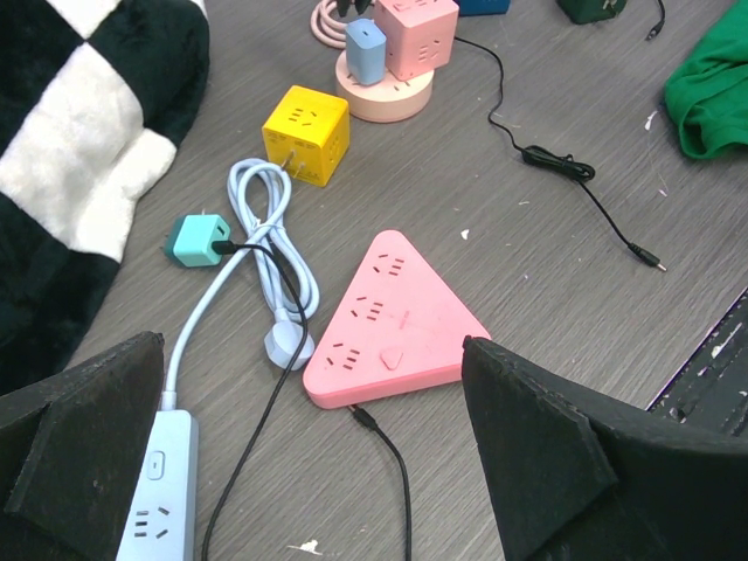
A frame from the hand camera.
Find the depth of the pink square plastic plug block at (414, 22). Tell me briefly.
Maybe 44.9 centimeters.

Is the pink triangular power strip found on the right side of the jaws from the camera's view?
yes

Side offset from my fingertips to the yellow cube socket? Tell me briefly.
1.1 centimeters left, more or less.

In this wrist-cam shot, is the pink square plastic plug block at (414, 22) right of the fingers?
yes

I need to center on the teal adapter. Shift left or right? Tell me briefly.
Left, no doubt.

